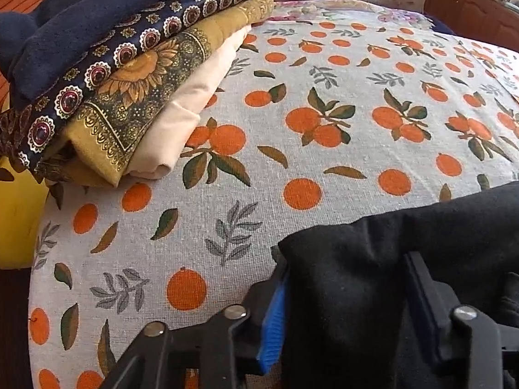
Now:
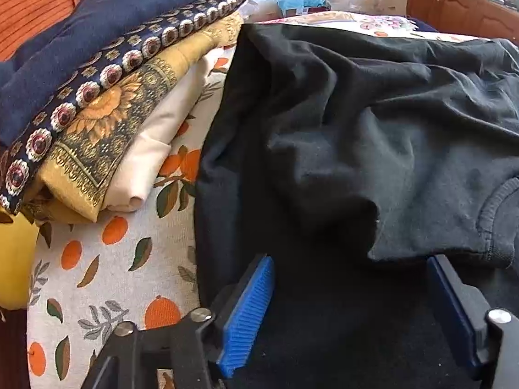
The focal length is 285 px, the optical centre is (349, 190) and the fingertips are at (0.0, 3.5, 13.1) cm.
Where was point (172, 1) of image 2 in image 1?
out of view
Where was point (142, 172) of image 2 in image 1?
[172, 140]
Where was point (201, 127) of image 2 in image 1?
[230, 102]
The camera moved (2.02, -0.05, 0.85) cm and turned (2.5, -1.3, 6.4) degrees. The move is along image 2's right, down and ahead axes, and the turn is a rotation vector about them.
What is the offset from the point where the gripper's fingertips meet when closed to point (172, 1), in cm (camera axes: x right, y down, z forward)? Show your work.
Match in image 1: out of view, so can't triangulate
Estimated depth ~ 15.6 cm
Right of the camera ~ -14.3 cm
Down from the camera ~ -15.2 cm
From the fingertips = (right, down, depth) - fingertips = (-14.3, -15.2, 15.6) - (0.0, 3.5, 13.1) = (-14.3, -18.7, 2.5) cm
Would closing now pinch that exact spot? no
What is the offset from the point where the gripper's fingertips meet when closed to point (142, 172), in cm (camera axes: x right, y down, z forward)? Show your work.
Match in image 1: (172, 140)
Lens distortion: too large to triangulate
Estimated depth ~ 13.7 cm
Right of the camera ~ -12.4 cm
Down from the camera ~ -1.1 cm
From the fingertips = (right, down, depth) - fingertips = (-12.4, -1.1, 13.7) - (0.0, 3.5, 13.1) = (-12.4, -4.6, 0.6) cm
Would closing now pinch that exact spot? no
